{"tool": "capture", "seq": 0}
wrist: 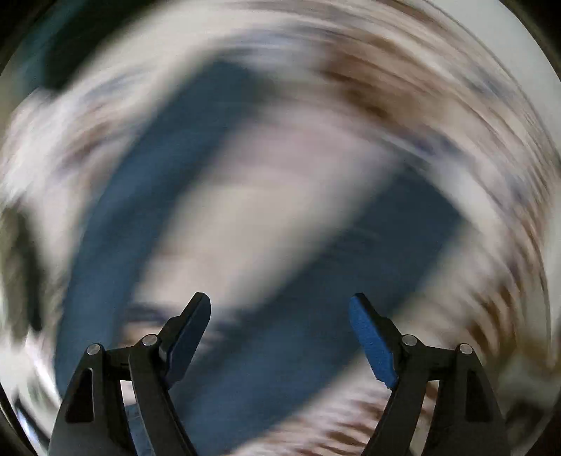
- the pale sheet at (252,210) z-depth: 166 millimeters
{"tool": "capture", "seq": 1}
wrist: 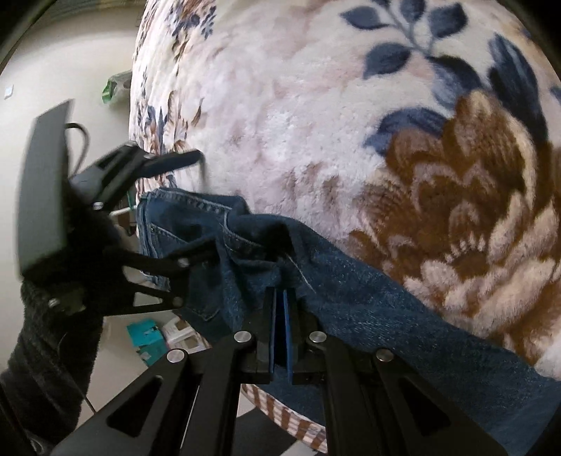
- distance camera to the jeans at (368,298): 104 millimeters
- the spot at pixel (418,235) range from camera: 90 millimeters
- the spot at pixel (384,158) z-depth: 95 millimeters
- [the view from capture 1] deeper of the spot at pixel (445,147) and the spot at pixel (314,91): the spot at pixel (314,91)
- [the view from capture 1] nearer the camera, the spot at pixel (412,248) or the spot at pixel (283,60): the spot at pixel (412,248)
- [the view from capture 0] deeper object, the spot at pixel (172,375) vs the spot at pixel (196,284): the spot at pixel (196,284)
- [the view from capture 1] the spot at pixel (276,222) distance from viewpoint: 135 millimeters
